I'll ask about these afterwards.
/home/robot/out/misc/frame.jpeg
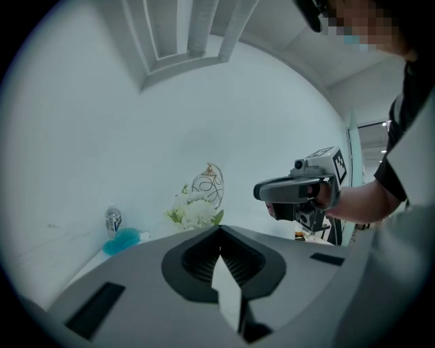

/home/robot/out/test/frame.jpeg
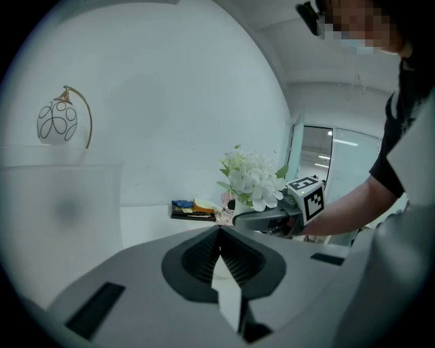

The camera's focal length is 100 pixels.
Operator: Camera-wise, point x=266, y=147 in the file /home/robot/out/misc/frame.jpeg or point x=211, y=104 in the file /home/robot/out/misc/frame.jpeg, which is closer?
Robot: Point x=211, y=104 in the file /home/robot/out/misc/frame.jpeg
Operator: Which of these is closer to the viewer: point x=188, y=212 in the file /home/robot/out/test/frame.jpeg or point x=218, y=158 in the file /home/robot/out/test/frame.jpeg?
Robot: Point x=188, y=212 in the file /home/robot/out/test/frame.jpeg
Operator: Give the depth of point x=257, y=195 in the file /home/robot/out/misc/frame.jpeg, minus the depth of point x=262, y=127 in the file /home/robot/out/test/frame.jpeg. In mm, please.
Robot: -825 mm
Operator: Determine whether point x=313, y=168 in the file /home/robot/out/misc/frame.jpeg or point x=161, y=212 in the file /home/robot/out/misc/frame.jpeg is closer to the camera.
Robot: Point x=313, y=168 in the file /home/robot/out/misc/frame.jpeg
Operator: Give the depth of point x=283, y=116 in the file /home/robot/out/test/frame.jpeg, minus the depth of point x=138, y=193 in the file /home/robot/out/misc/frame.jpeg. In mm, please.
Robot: 968 mm
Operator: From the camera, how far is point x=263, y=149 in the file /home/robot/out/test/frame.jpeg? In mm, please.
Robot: Around 1096 mm
